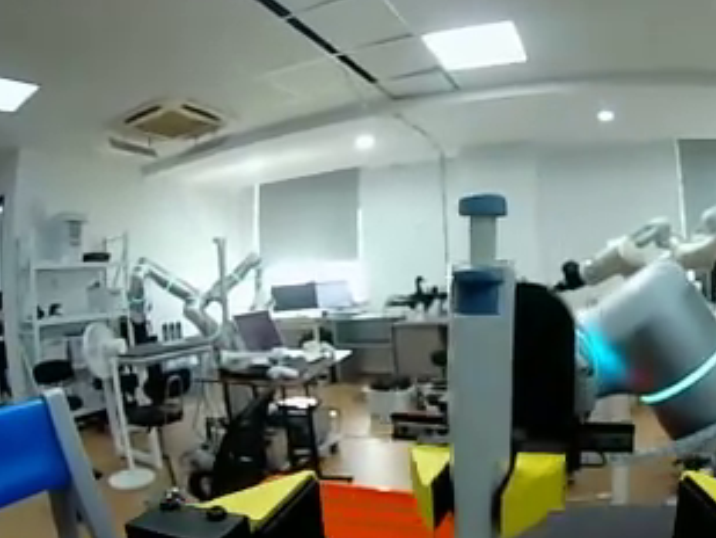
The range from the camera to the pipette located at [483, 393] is 0.17 m.
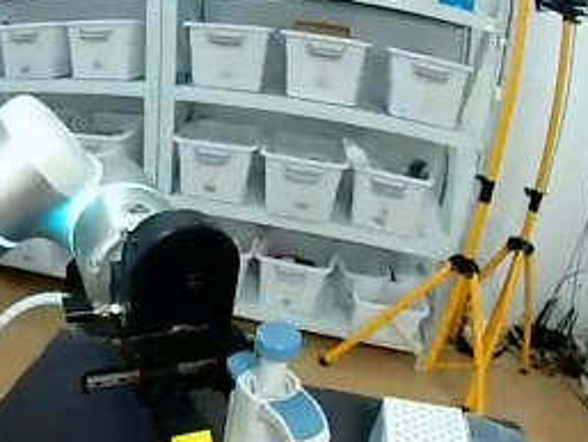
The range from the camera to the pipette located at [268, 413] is 0.18 m.
